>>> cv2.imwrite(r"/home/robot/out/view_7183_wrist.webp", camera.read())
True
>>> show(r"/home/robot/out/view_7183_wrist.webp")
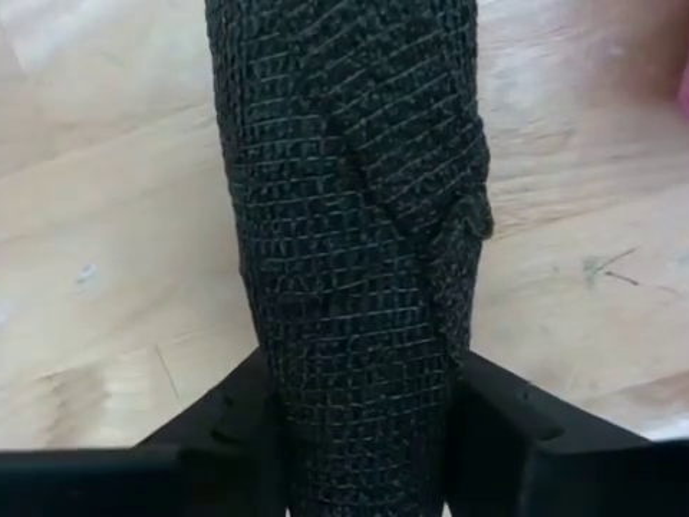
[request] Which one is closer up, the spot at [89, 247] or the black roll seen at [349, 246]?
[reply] the black roll seen at [349, 246]
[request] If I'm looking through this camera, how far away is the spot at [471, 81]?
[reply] approximately 2.7in
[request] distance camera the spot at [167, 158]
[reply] approximately 4.1in
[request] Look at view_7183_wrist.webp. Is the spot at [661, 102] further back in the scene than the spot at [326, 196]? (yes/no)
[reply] yes
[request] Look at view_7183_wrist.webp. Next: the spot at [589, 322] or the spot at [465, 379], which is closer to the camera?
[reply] the spot at [465, 379]
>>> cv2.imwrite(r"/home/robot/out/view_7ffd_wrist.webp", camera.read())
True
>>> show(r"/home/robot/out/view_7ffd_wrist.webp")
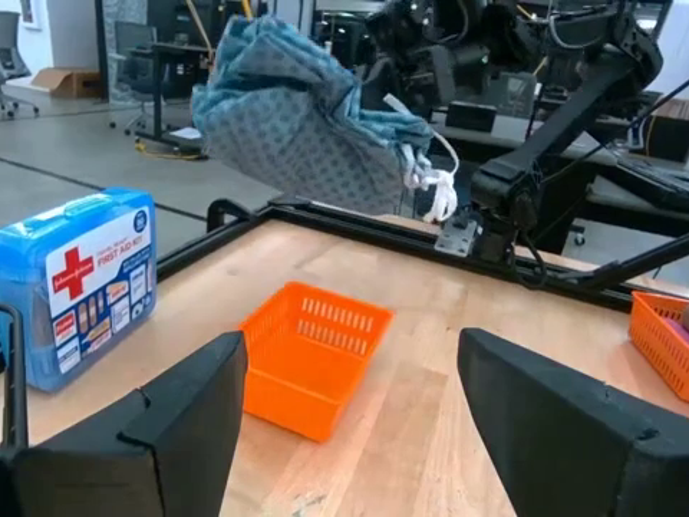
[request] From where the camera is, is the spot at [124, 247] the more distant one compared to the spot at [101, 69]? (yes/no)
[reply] no
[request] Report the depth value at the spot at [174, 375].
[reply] approximately 3.1in
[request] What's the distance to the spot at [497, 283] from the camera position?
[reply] approximately 27.7in
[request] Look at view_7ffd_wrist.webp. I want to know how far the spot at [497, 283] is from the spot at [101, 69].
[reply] approximately 236.0in
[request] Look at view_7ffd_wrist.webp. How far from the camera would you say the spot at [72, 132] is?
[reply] approximately 176.1in
